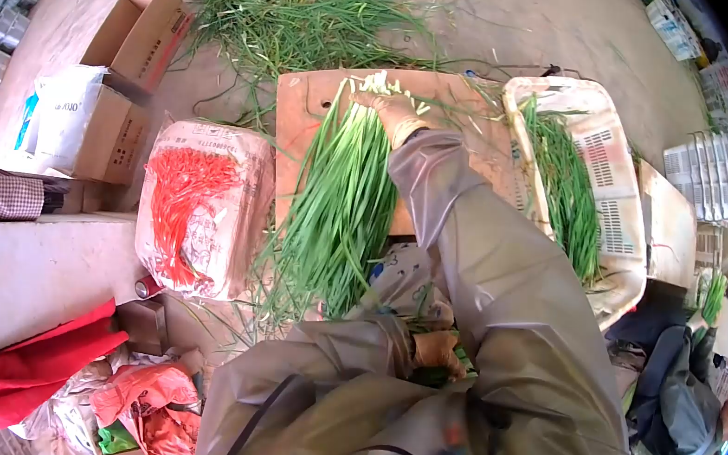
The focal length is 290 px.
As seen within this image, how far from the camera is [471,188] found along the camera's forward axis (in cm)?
31.1

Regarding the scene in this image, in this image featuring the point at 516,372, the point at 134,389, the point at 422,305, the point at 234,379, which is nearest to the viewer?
the point at 516,372

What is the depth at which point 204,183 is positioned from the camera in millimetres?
630

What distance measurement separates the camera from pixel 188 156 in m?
0.617

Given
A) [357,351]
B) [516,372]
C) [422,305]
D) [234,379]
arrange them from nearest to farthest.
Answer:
[516,372] → [234,379] → [357,351] → [422,305]

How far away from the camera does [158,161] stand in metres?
0.620

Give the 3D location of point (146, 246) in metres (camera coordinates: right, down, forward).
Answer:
(-0.638, 0.045, 0.658)

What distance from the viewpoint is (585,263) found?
2.246ft

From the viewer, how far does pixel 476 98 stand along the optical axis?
0.565 metres

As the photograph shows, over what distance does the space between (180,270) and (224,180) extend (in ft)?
0.914

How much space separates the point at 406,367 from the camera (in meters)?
0.353

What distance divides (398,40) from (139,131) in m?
1.032

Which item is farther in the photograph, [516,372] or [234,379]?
[234,379]

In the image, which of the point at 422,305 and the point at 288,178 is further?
the point at 288,178

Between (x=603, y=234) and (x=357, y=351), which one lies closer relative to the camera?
(x=357, y=351)

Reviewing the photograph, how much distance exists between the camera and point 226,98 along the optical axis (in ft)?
2.778

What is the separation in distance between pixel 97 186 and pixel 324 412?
3.860 ft

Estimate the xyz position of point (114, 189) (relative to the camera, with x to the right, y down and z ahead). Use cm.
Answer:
(-96.4, -17.6, 79.0)

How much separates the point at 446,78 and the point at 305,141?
1.160 ft

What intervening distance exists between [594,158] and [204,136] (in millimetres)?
1211

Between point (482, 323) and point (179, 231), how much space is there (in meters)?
0.716

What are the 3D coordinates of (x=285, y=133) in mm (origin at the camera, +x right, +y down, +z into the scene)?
(-160, -199, 554)

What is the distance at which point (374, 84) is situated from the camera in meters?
0.384
